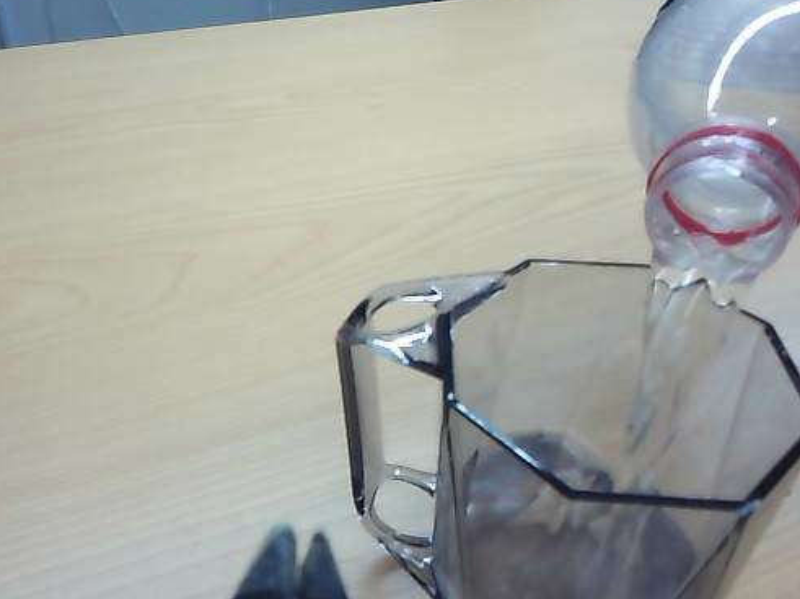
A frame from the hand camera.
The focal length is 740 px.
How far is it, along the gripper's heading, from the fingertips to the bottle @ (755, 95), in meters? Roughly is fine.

0.11 m

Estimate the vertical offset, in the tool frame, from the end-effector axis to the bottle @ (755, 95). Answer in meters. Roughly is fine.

Up 0.03 m

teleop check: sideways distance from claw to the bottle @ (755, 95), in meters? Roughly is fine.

Right 0.10 m

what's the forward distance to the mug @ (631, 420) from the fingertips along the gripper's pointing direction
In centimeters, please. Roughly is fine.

10 cm

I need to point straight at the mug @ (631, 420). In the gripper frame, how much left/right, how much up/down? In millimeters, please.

Right 83 mm and down 64 mm

